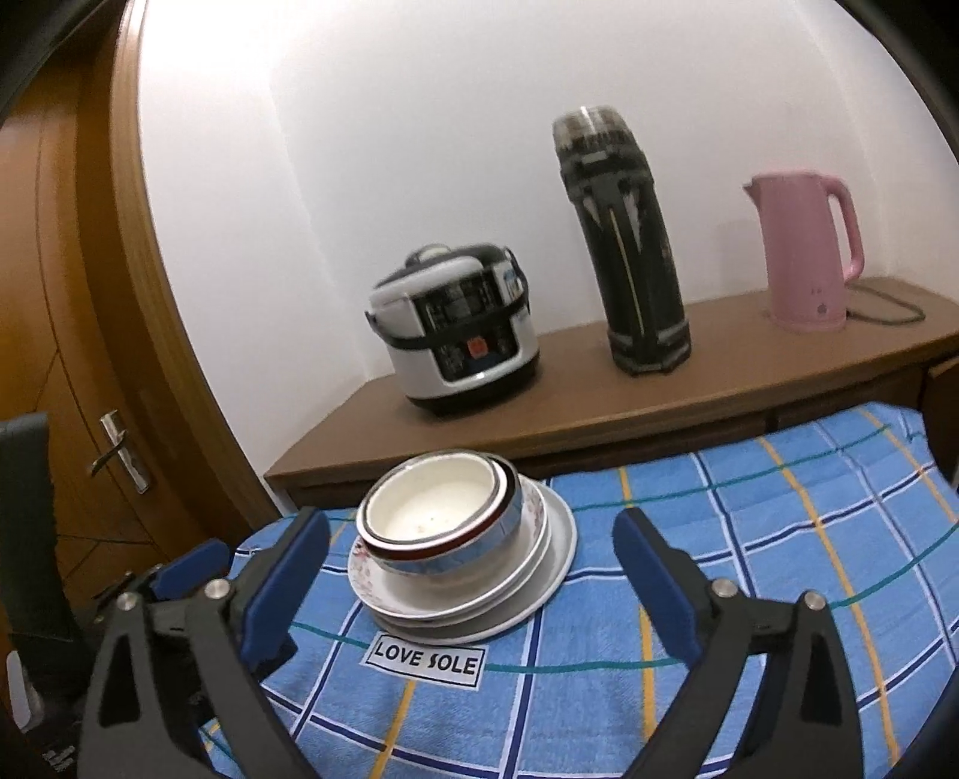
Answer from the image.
Question: To drag the blue checked cloth near 750,540 across to the rice cooker, does it go up or down in the image?
[A] up [B] down
Answer: [A] up

Question: Which 3D move takes the black flask near 624,252 to the rice cooker near 455,336, stated as camera left/right, up/down and forward/back distances?
[A] right by 18.1cm, up by 7.9cm, forward by 9.4cm [B] right by 18.1cm, down by 7.9cm, forward by 9.4cm [C] left by 18.1cm, up by 7.9cm, forward by 9.4cm [D] left by 18.1cm, down by 7.9cm, forward by 9.4cm
Answer: [D] left by 18.1cm, down by 7.9cm, forward by 9.4cm

Question: Which way across the photo must the rice cooker be dragged so that it reaches the wooden sideboard near 600,408? Choose right or left.
[A] left [B] right
Answer: [B] right

